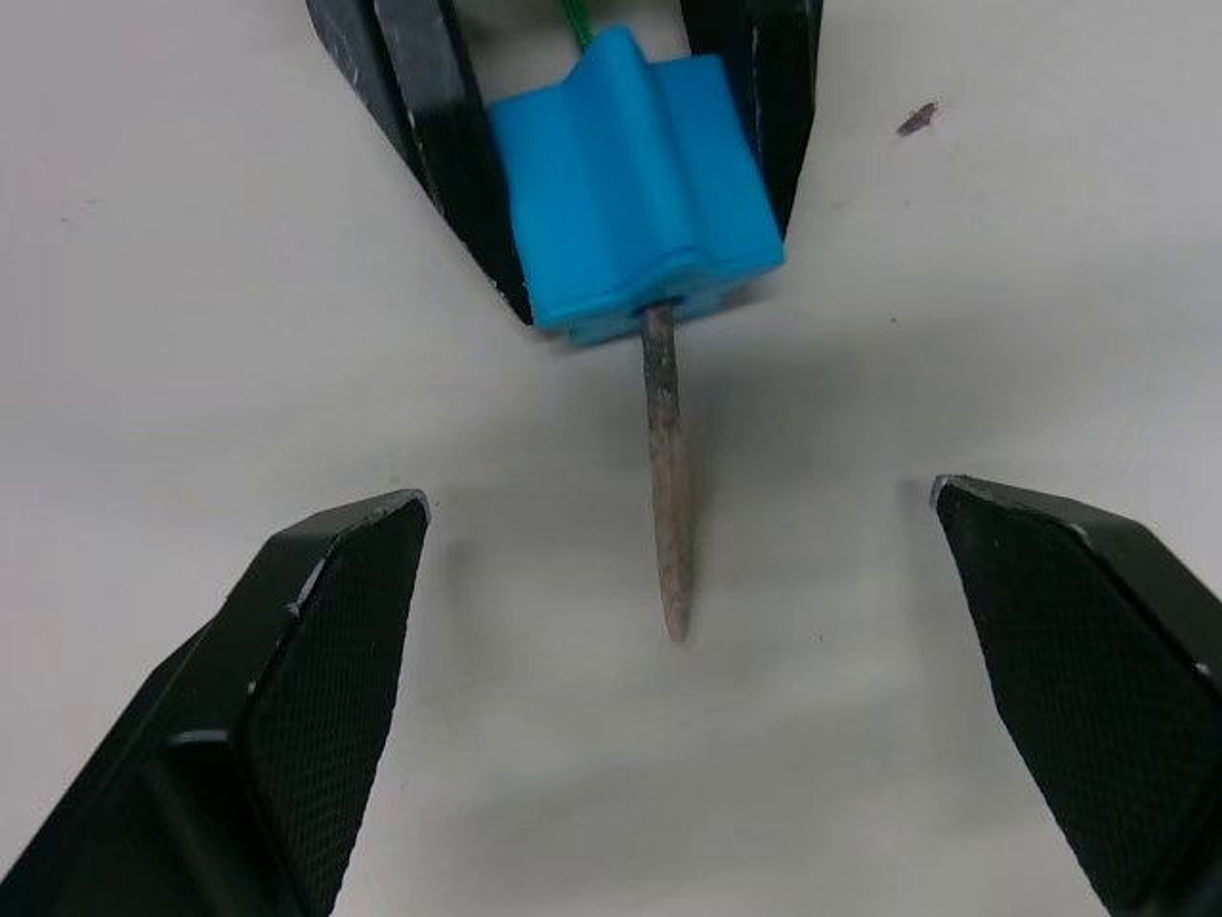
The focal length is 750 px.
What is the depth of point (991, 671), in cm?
9.0
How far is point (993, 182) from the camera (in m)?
0.112
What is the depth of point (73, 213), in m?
0.107
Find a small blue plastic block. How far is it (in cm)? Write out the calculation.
Location: (638, 195)
Edge pixels: (596, 41), (663, 298)
Size in the image = √((663 − 596)² + (298 − 41)²) = 266 px
True size ≈ 3.2 cm
Depth = focal length × true size ÷ size in the image = 750 × 3.2 ÷ 266 = 9.0 cm
